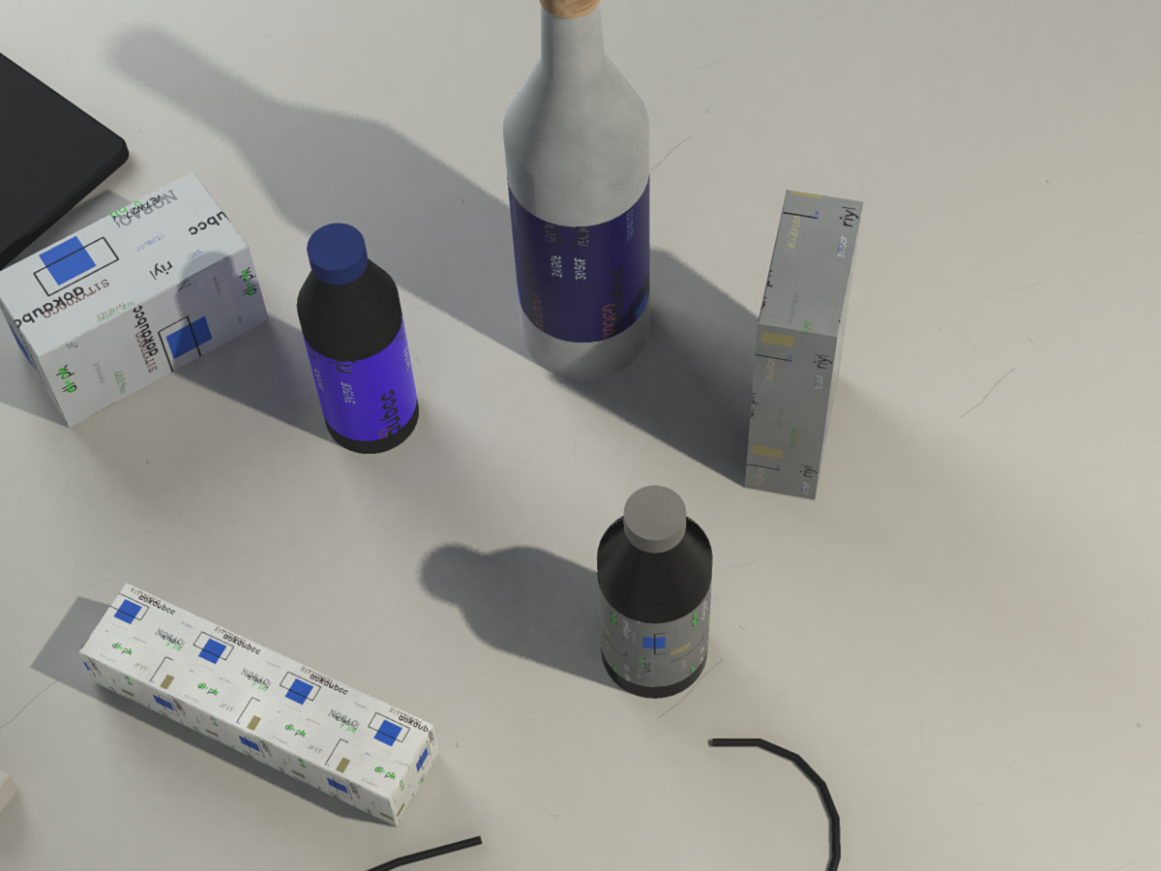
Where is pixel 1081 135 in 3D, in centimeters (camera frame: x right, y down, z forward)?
(31.2, -18.6, 131.4)

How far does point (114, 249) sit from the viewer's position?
3.929 feet

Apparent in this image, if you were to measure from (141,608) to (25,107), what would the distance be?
1.264ft

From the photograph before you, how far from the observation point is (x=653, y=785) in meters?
1.102

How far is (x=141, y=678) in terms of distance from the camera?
110.0 cm

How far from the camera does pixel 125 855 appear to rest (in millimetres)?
1091

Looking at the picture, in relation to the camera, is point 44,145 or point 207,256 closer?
point 207,256

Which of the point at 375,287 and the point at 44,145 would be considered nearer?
the point at 375,287

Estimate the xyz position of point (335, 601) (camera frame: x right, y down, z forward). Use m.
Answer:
(-0.135, 0.091, 1.163)

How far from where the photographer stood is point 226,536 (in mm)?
1185

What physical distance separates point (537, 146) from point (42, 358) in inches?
12.17

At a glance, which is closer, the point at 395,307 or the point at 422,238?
the point at 395,307

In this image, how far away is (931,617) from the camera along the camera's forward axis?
3.764ft

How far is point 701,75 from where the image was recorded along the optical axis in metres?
1.348

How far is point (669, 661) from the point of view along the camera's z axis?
108.9cm

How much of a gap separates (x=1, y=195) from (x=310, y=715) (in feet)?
1.380

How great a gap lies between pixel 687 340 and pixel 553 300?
11.1 cm
